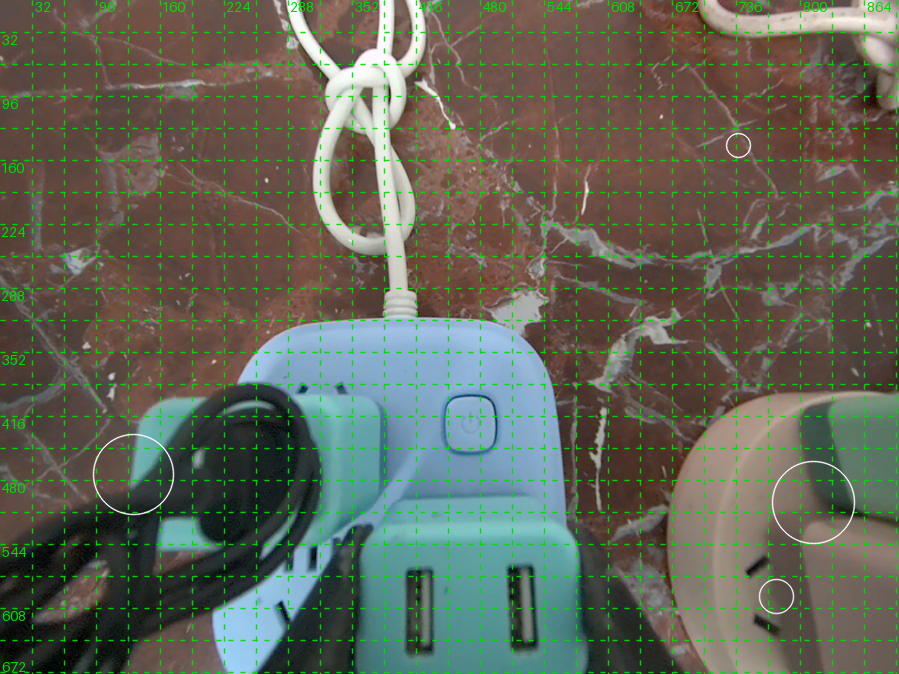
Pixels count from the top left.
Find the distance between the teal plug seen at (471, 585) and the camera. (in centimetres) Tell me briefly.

It's roughly 7.6 cm from the lens.

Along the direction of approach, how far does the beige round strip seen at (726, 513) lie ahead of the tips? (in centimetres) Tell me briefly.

Around 2.2 cm to go.

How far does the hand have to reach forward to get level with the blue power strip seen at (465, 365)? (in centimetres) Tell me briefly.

Around 4.6 cm to go.

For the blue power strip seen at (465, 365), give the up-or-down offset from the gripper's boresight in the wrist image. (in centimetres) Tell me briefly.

1.3 cm up in the tool frame.

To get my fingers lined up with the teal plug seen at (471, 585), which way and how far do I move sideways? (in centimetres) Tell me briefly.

Best guess: 0.2 cm right.

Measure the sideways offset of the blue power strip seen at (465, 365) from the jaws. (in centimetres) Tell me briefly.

Best guess: 0.2 cm right.

